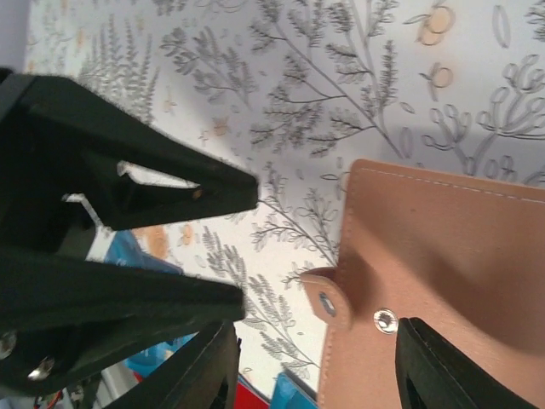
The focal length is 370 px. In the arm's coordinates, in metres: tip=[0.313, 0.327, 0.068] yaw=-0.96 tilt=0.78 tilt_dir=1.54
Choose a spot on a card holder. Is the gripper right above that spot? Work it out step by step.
Card holder: at (461, 244)
Going straight down, the gripper lands at: (389, 307)
Gap right in the picture ≈ 0.025 m
Gap up in the picture ≈ 0.023 m
Picture right, in the arm's axes = (cos(yaw), sin(yaw)) = (cos(-0.96), sin(-0.96)) = (0.574, -0.819)
Picture up, in the arm's axes = (-sin(yaw), cos(yaw)) = (0.819, 0.574)
Move = gap right × picture right + gap up × picture up = 0.025 × (0.574, -0.819) + 0.023 × (0.819, 0.574) = (0.033, -0.007) m
Target = tip + move = (0.313, 0.327) + (0.033, -0.007) = (0.346, 0.320) m
Distance to move = √(0.033² + (-0.007)²) = 0.034 m
Lined up (within 0.02 m)? 0.034 ≥ 0.02, so no
